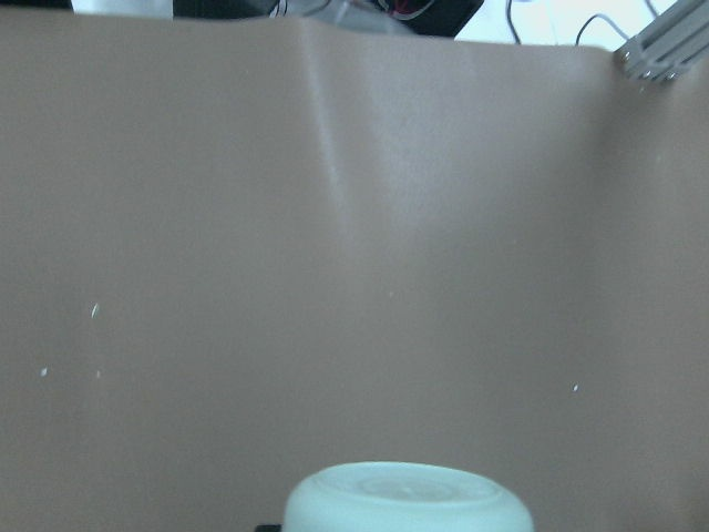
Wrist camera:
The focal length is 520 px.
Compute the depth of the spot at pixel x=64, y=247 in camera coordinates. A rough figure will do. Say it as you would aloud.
Four hundred fifteen millimetres
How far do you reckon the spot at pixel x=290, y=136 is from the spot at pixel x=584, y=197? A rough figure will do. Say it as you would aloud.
Three hundred thirty-four millimetres
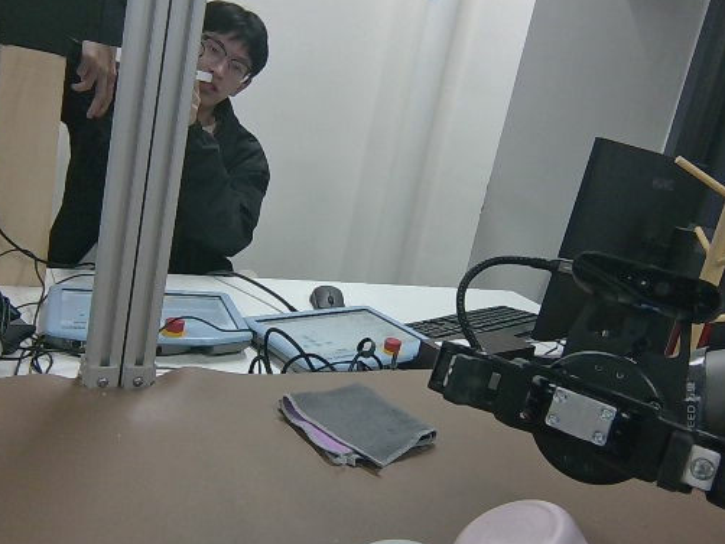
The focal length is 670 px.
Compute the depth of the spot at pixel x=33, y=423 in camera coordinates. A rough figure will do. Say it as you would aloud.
Five hundred seventy-eight millimetres
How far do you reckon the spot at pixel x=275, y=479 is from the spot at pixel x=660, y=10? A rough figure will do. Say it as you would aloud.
Two thousand seven hundred fifty-six millimetres
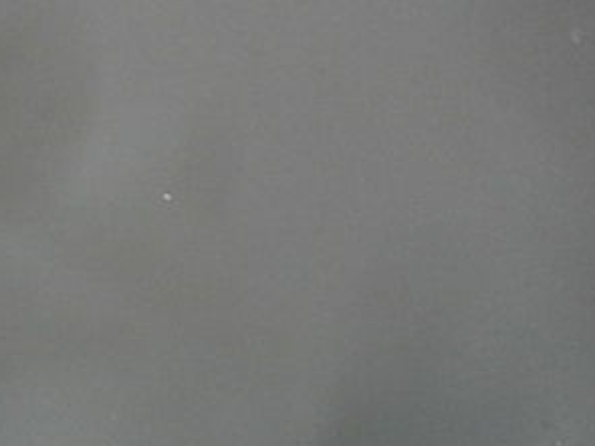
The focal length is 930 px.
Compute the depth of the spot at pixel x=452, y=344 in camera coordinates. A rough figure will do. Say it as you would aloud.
Three hundred eleven millimetres
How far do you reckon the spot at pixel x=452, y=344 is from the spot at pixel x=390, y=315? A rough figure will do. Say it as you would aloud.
Twenty-three millimetres
